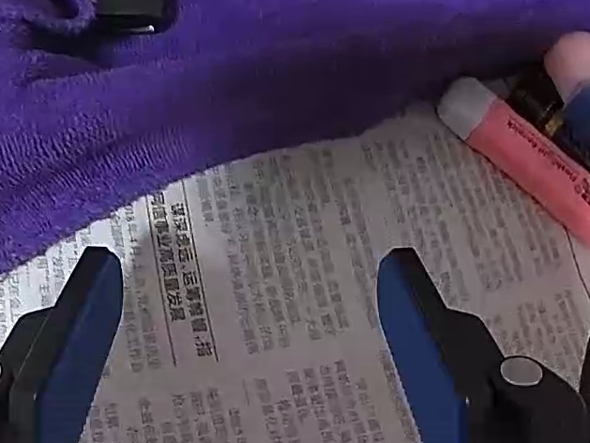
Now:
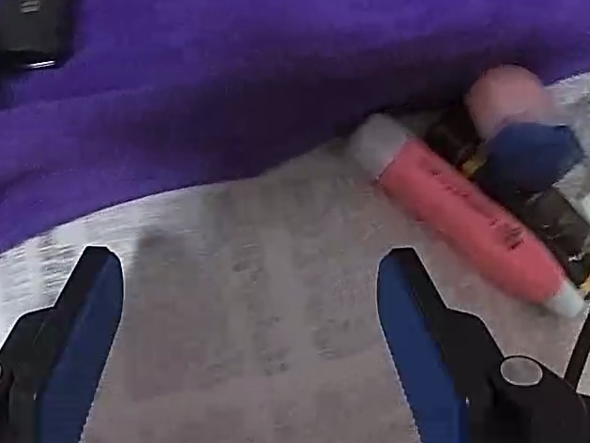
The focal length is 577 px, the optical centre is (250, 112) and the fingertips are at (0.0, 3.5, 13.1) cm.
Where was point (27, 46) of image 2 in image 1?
[132, 10]
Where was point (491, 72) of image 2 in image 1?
[566, 37]
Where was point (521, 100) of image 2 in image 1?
out of view
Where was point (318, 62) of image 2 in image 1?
[400, 30]
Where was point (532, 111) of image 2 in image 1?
out of view
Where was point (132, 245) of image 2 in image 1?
[238, 202]
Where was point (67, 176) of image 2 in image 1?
[173, 137]
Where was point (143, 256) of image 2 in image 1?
[247, 214]
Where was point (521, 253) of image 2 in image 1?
out of view
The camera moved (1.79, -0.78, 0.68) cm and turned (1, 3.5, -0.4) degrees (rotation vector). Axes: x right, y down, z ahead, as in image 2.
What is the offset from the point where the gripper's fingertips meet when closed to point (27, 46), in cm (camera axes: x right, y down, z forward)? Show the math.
Match in image 1: (132, 10)
Lens distortion: too large to triangulate
Estimated depth ≈ 14.8 cm
Right of the camera ≈ -6.1 cm
Down from the camera ≈ -1.8 cm
From the fingertips = (right, down, depth) − fingertips = (-6.1, -1.8, 14.8) − (0.0, 3.5, 13.1) = (-6.1, -5.3, 1.7) cm
Between the fingers? no
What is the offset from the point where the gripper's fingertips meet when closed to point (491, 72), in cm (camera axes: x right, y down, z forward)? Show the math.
Match in image 1: (566, 37)
Lens distortion: too large to triangulate
Estimated depth ≈ 15.8 cm
Right of the camera ≈ 7.1 cm
Down from the camera ≈ -1.2 cm
From the fingertips = (right, down, depth) − fingertips = (7.1, -1.2, 15.8) − (0.0, 3.5, 13.1) = (7.1, -4.7, 2.7) cm
Between the fingers? no
